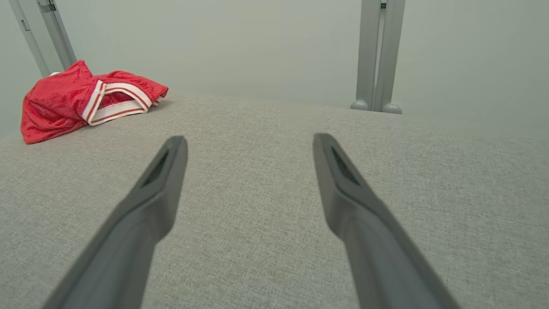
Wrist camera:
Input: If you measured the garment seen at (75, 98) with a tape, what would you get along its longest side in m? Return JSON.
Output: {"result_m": 0.182}
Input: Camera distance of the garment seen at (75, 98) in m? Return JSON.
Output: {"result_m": 0.450}
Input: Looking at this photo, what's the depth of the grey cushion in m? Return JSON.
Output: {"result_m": 0.211}
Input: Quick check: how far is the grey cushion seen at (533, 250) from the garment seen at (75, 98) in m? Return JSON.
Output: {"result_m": 0.515}
